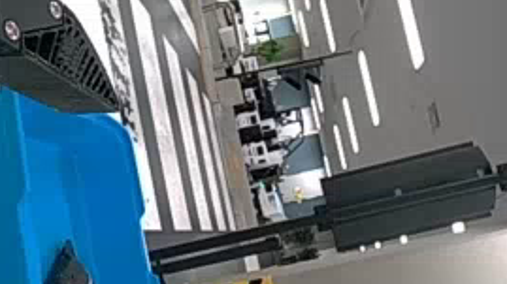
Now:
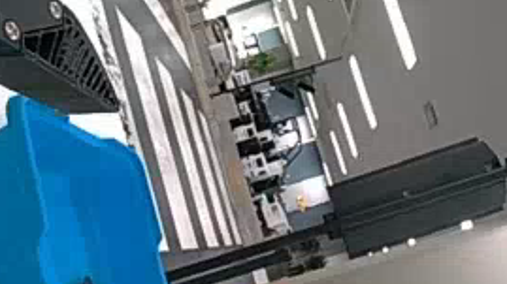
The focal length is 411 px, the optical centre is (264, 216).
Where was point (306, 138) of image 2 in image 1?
[309, 130]
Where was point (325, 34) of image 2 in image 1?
[336, 27]
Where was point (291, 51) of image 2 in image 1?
[301, 41]
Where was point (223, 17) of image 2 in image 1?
[235, 1]
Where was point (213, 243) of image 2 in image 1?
[207, 227]
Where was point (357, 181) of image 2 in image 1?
[351, 175]
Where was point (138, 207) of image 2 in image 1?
[123, 180]
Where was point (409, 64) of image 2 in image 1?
[417, 64]
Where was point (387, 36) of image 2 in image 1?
[397, 34]
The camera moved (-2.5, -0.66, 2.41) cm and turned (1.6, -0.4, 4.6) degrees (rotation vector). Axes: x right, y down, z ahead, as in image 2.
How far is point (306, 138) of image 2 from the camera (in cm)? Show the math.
Match in image 1: (309, 130)
Lens distortion: small
Without the rotation = (309, 130) rotated by (-1.6, 0.4, -4.6) degrees = (305, 138)
Shift in x = 305 − 306 = -1 px, too small to triangulate
Depth by eye ≈ 882.0 cm
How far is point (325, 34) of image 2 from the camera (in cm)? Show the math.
Match in image 1: (336, 27)
Lens distortion: small
Without the rotation = (336, 27) rotated by (-1.6, 0.4, -4.6) degrees = (323, 35)
Shift in x = 323 − 325 = -2 px, too small to triangulate
Depth by eye ≈ 750.6 cm
